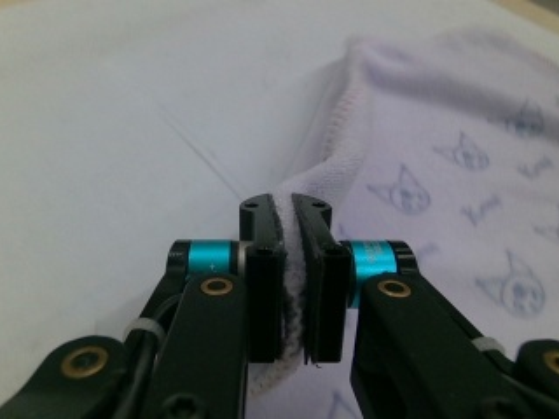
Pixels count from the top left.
The distance between the lens and the spot at pixel [145, 337] is 6.2 cm.
The distance between the lens and the towel located at [467, 157] is 21.8 cm.
The distance between the lens and the spot at pixel [451, 116] is 24.0 cm.
